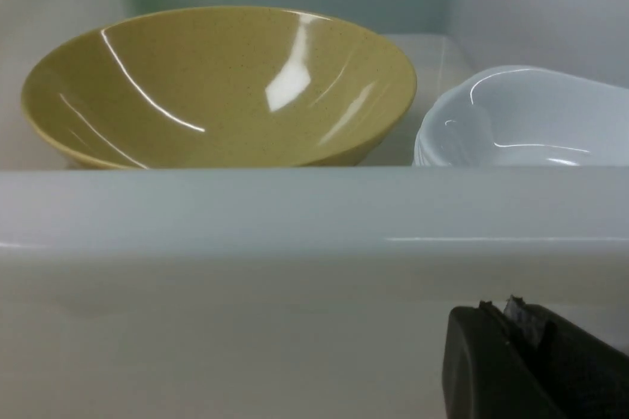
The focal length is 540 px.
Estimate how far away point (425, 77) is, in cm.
51.7
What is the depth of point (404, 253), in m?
0.118
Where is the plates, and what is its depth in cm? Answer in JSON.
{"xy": [541, 119], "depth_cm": 27.3}
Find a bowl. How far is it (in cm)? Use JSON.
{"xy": [219, 90], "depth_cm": 40.6}
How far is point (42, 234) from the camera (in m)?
0.119
